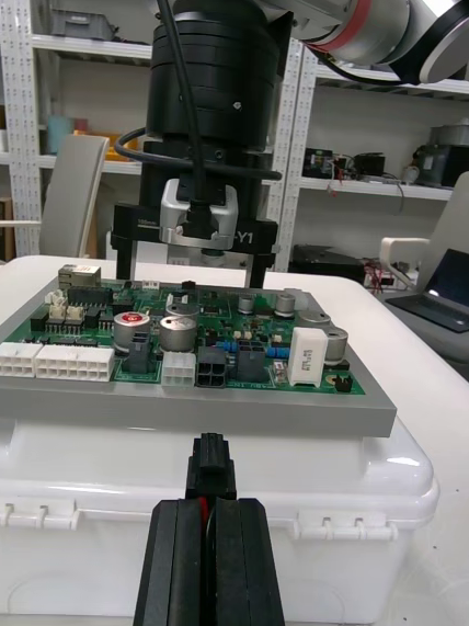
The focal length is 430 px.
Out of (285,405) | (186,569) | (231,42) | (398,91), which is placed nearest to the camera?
(186,569)

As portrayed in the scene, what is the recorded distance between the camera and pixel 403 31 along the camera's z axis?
0.417 meters

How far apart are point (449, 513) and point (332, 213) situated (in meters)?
2.730

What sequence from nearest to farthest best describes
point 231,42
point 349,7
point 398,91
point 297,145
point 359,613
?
point 359,613 → point 231,42 → point 349,7 → point 297,145 → point 398,91

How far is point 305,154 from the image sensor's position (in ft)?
8.077

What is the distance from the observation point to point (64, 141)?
132.8 centimetres

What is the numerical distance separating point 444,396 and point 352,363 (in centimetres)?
34.7

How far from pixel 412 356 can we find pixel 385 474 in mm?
442

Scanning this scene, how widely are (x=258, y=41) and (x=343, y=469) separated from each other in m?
0.267

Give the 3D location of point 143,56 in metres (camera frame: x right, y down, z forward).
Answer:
(-0.465, -1.305, 2.169)

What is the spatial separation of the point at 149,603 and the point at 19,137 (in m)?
2.600

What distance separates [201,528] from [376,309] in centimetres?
75.0

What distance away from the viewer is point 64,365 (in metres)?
0.183

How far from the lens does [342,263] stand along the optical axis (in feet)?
8.804

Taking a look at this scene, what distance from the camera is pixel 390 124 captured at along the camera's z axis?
2850 millimetres

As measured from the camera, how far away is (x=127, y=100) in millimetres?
2588

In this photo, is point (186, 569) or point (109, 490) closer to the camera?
point (186, 569)

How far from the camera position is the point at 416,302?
1712 millimetres

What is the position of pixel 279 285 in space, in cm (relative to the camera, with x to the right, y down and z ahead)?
(9.0, -5.4, 86.3)

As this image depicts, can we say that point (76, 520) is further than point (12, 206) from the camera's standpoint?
No

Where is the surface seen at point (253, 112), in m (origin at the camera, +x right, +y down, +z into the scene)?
(0.013, -0.138, 0.296)

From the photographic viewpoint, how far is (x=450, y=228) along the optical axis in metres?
1.734
